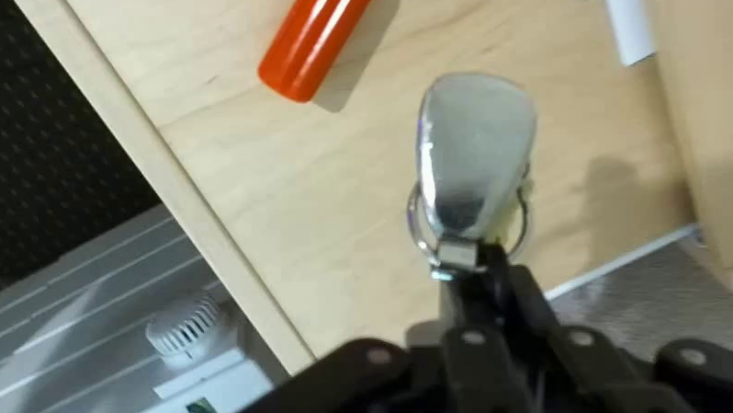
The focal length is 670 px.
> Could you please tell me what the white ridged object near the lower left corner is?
It looks like a radiator valve knob.
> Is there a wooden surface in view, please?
Yes, there is.
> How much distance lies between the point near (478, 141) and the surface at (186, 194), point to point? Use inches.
approximately 9.2 inches
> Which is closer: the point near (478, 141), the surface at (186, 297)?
the point near (478, 141)
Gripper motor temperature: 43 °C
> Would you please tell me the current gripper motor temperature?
The gripper motor temperature is 43 °C.
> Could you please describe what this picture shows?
A black gripper holds a shiny metallic object with a ring over a light wooden surface, with a red-orange cylindrical object nearby and a white ridged knob at the lower left.
